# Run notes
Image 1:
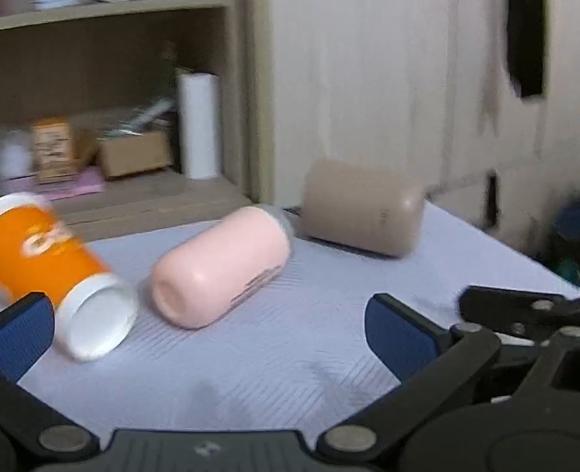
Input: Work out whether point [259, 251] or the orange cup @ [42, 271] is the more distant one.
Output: Point [259, 251].
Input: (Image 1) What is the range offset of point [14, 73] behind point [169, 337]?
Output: 445 millimeters.
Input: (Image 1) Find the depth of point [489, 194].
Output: 1056 millimeters.
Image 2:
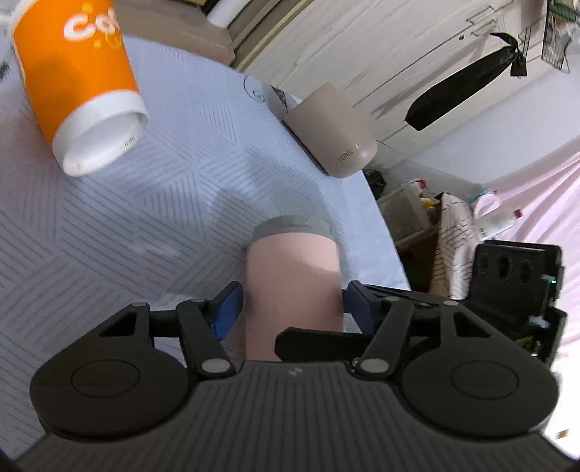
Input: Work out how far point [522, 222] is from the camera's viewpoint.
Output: 908 millimeters.
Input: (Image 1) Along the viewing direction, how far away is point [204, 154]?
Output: 825 millimeters.
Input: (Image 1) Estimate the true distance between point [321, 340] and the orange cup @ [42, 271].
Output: 198 millimeters.
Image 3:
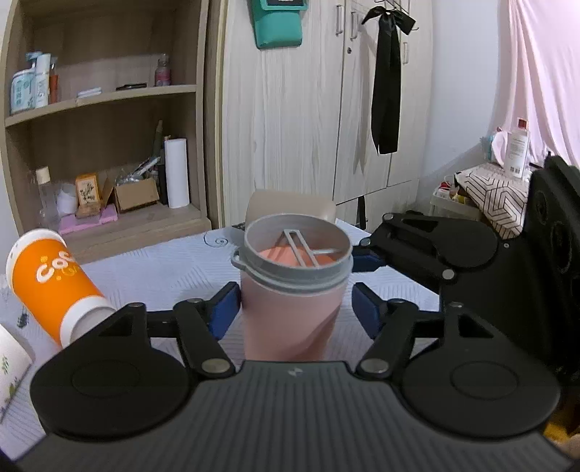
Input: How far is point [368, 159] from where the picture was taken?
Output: 941 millimeters.
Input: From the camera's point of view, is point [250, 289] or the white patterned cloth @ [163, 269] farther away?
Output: The white patterned cloth @ [163, 269].
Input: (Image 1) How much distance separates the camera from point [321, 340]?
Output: 342 millimeters.
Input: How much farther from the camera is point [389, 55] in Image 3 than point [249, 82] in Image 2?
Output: 346 millimeters.
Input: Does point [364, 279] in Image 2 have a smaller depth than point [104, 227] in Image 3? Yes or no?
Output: Yes.
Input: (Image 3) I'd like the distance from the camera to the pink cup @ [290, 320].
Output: 120 millimeters.
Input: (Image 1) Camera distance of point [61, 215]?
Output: 695 millimeters.
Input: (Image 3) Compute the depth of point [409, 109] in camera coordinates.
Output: 1050 millimeters.
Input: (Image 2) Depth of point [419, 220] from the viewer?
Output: 1025 millimeters.
